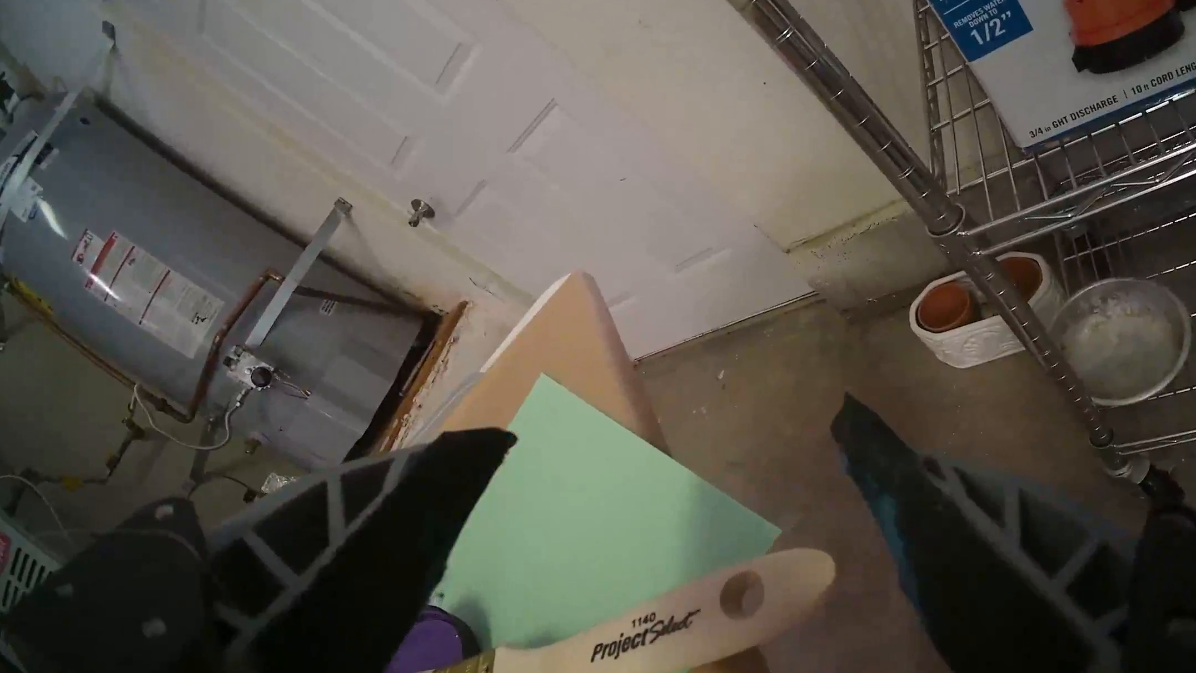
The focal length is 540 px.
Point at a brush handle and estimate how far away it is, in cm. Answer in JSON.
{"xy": [742, 606], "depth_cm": 12.9}
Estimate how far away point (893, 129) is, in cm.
35.0
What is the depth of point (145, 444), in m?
1.54
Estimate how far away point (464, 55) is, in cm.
103.5
